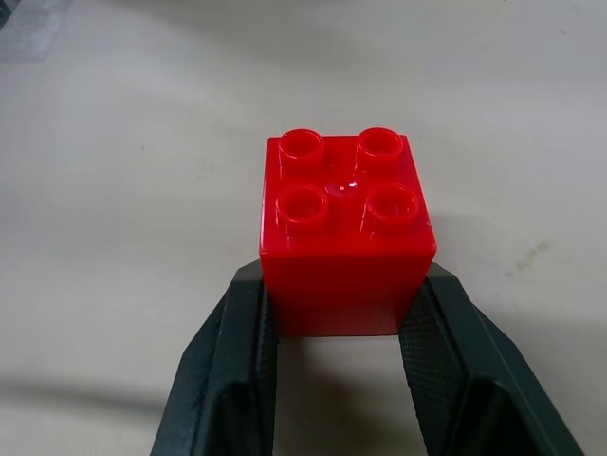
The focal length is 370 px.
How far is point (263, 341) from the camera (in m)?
0.066
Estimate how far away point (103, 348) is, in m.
0.097
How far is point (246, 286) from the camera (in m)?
0.075
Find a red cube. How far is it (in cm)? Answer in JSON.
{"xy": [348, 244], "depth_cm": 6.7}
